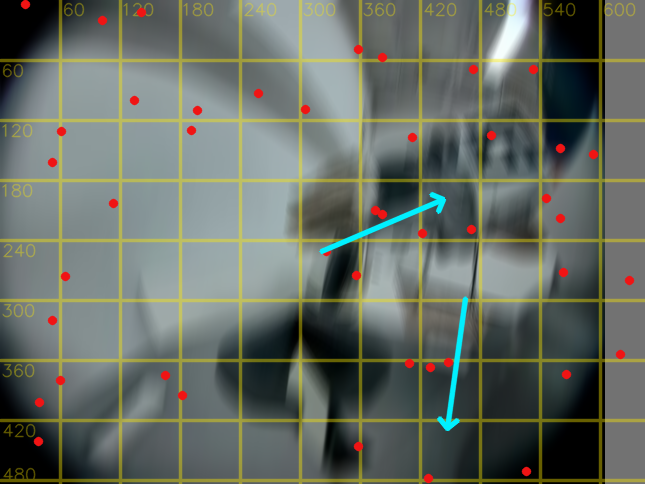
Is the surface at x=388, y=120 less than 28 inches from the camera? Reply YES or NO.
NO
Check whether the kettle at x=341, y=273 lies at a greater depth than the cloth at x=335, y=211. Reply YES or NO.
YES
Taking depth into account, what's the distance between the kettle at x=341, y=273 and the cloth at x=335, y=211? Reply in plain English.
I get 5.1 inches.
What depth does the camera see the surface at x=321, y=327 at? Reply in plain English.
Estimated at 3.2 inches.
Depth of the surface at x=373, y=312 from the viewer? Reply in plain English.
About 12.4 inches from the camera.
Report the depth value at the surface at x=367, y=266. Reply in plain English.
The surface at x=367, y=266 sits about 11.3 inches away.
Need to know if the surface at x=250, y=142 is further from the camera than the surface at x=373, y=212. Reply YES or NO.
YES
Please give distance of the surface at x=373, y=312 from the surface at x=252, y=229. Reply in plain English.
About 20.1 inches, straight-line.
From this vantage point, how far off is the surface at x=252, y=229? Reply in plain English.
22.4 inches from the camera.
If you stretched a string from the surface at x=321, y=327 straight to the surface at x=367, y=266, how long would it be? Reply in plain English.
Straight line: 9.5 inches.
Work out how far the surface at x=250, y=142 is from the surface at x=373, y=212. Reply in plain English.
Approximately 19.9 inches.
